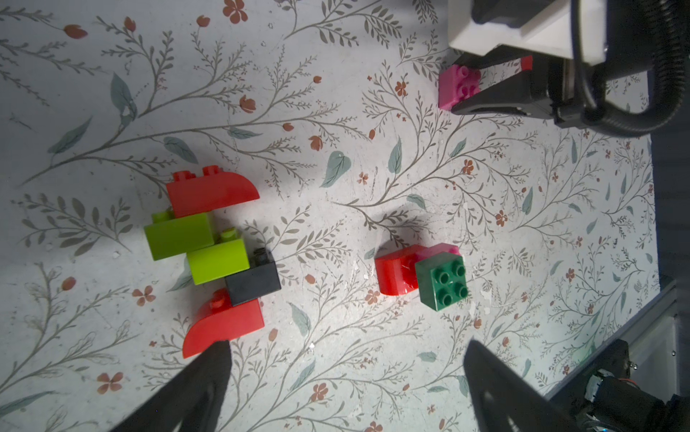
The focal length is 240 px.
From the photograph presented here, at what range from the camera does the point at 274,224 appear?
18.7cm

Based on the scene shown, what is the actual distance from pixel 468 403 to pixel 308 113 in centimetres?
33.7

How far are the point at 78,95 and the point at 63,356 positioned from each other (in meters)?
0.147

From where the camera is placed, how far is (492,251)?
278 millimetres

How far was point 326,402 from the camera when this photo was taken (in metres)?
0.211

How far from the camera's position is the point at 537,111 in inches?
7.14

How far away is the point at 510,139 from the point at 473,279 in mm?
158

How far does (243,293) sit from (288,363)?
83mm

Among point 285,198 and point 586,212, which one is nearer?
point 285,198

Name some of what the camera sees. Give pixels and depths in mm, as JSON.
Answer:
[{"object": "stepped assembly", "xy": [212, 261], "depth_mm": 145}]

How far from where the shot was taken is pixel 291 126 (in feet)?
0.617

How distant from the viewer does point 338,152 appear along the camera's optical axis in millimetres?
203

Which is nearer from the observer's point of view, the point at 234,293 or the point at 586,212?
the point at 234,293

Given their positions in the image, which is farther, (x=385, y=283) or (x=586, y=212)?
(x=586, y=212)

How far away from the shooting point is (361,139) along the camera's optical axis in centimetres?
21.1

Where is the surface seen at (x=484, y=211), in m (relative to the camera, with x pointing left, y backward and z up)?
(-0.158, -0.270, 0.003)

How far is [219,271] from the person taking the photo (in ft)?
0.480

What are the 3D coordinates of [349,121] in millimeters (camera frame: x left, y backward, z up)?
(-5, -206, 74)
